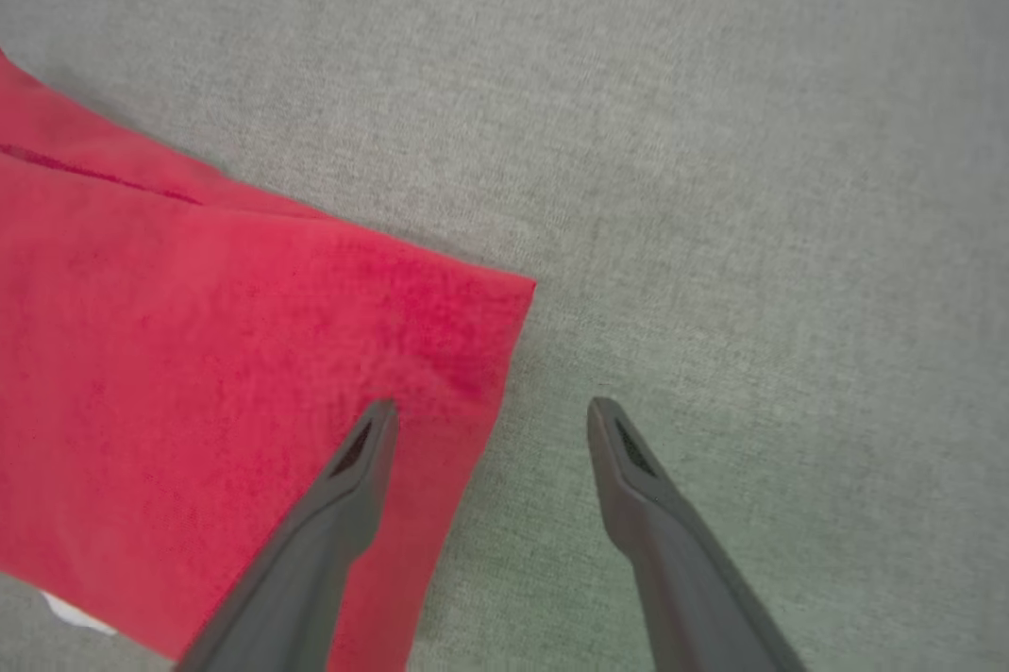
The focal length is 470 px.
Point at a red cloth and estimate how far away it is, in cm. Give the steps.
Pixel: (160, 388)
Edge pixels: (51, 594), (235, 181)
Apparent span = √((235 - 51)² + (594 - 181)²) = 452 px
Real span ≈ 13.2 cm
Distance from the camera = focal length × real span / apparent span = 470 × 13.2 / 452 = 13.7 cm
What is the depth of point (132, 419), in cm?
12.5
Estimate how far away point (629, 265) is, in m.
0.15
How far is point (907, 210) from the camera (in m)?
0.16
